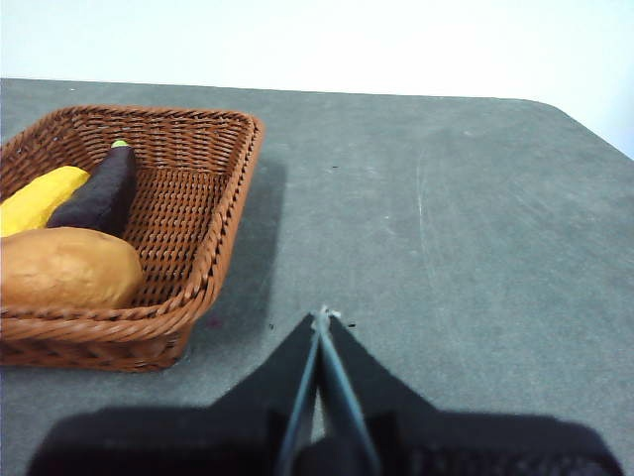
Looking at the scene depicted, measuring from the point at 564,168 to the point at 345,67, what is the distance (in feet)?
1.17

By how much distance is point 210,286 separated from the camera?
227mm

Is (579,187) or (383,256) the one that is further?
(579,187)

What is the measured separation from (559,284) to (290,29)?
52.7 centimetres

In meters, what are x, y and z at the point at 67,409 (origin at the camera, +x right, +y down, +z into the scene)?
(-0.134, 0.090, 0.234)

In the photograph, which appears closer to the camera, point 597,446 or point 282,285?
point 597,446

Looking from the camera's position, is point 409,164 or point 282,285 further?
point 409,164

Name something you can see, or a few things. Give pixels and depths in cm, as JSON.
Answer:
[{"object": "tan-orange potato", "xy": [64, 268], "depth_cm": 22.7}, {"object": "basket", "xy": [188, 213], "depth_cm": 37.5}, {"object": "dark purple eggplant", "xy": [104, 188], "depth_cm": 31.9}]

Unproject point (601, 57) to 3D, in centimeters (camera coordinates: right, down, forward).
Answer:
(43.7, -28.4, 70.7)

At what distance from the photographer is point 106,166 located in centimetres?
35.4

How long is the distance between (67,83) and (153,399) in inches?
23.54

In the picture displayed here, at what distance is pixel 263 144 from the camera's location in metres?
0.53

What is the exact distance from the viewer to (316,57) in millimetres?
691

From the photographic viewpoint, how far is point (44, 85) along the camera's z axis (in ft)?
2.14

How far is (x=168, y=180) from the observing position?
41.8 cm

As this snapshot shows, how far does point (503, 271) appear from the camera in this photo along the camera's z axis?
1.161 ft

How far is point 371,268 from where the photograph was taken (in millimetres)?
347

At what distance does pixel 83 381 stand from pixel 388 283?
0.673 ft
